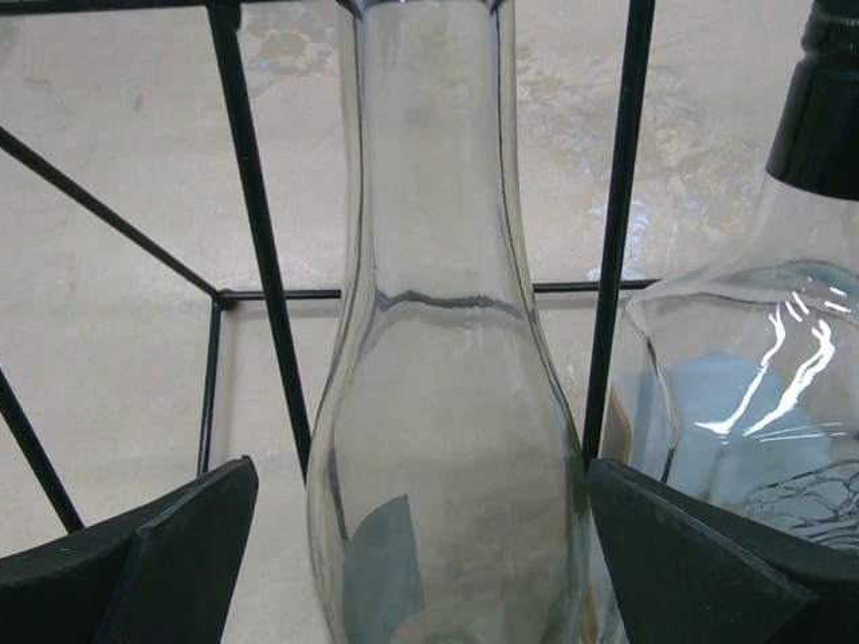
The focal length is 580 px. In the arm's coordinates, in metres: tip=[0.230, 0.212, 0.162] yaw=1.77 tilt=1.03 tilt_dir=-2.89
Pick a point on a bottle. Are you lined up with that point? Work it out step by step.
Bottle: at (797, 409)
Spot straight below the gripper: (452, 489)
Error right in the image ≈ 0.082 m
Error up in the image ≈ 0.010 m
Image right, in the arm's axes = (cos(yaw), sin(yaw)) = (cos(1.77), sin(1.77)) = (-0.198, 0.980)
Image up, in the arm's axes = (-sin(yaw), cos(yaw)) = (-0.980, -0.198)
Move = error right · image right + error up · image up = 0.082 · (-0.198, 0.980) + 0.010 · (-0.980, -0.198) = (-0.026, 0.078) m
Goal = tip + move = (0.230, 0.212) + (-0.026, 0.078) = (0.204, 0.290) m
Length of the move = √((-0.026)² + 0.078²) = 0.082 m
Lined up (within 0.02 m)? 0.082 ≥ 0.02, so no
